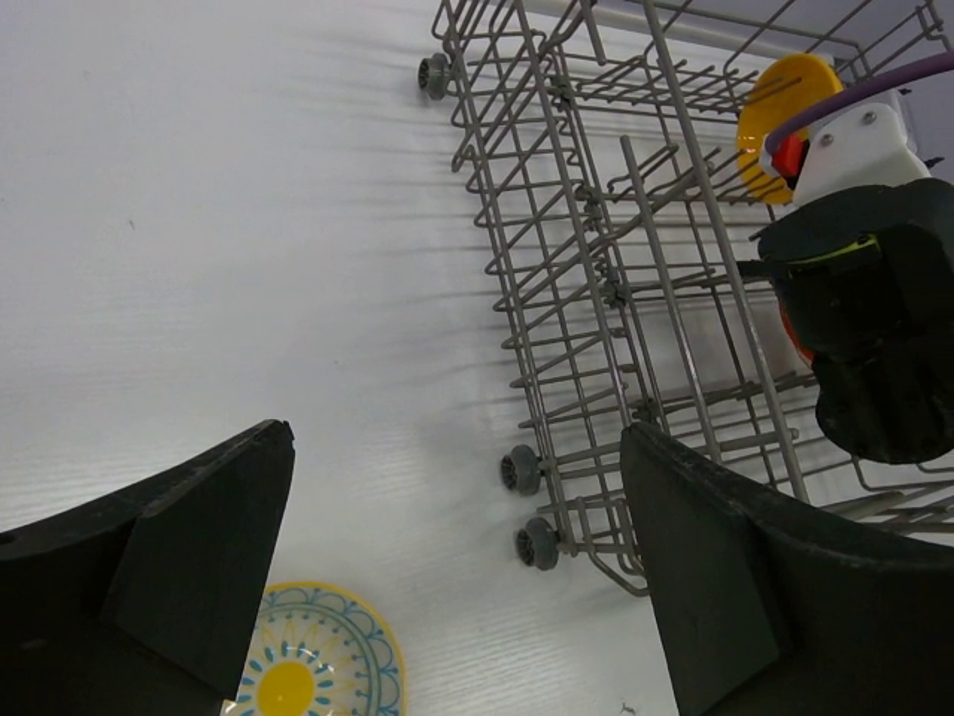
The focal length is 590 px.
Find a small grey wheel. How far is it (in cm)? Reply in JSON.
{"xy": [538, 540], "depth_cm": 38.9}
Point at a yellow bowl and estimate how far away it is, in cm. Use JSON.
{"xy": [796, 82], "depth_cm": 50.3}
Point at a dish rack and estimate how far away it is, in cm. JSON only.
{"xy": [594, 115], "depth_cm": 55.5}
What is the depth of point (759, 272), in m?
0.259
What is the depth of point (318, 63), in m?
0.464
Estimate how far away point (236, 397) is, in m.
0.372
